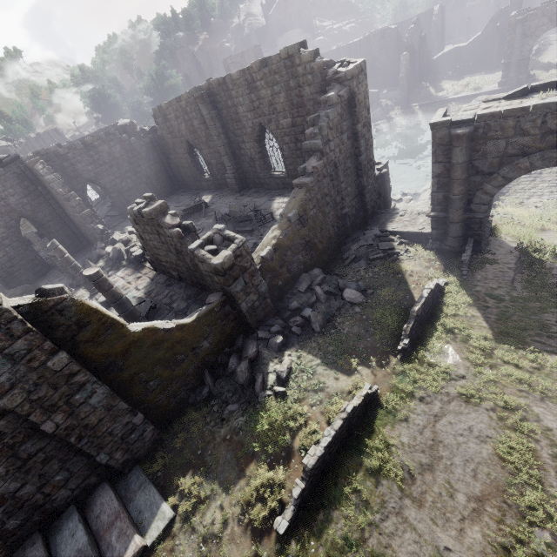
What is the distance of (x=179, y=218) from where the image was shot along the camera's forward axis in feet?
34.0

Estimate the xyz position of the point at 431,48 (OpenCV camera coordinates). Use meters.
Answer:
(23.34, -35.18, 42.56)

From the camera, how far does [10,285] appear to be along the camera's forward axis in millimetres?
20156

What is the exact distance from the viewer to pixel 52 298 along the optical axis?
6113 mm

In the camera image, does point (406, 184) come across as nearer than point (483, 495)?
No

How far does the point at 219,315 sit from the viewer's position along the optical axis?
374 inches

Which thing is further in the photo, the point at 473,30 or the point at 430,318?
the point at 473,30

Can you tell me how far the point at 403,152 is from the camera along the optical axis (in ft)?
104

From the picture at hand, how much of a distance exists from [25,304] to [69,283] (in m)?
14.8

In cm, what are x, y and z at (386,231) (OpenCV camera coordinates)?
(568, -244, 1461)

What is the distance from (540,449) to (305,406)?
5254 millimetres

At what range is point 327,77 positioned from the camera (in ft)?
40.9

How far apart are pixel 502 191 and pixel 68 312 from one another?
2331cm

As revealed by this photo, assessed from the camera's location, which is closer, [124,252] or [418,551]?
[418,551]

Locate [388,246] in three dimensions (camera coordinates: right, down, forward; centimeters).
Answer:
(538, -155, 1360)

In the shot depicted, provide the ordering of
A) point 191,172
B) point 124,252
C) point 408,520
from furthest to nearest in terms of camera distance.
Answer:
point 191,172 > point 124,252 > point 408,520

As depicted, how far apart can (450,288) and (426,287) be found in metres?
1.42

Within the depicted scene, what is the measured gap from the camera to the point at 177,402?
29.8 ft

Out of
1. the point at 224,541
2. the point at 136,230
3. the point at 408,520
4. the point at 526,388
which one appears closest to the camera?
the point at 408,520

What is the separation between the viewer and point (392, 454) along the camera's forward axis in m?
6.52

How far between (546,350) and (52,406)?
1250cm

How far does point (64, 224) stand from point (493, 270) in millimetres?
27554

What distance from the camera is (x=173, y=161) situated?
25266 millimetres
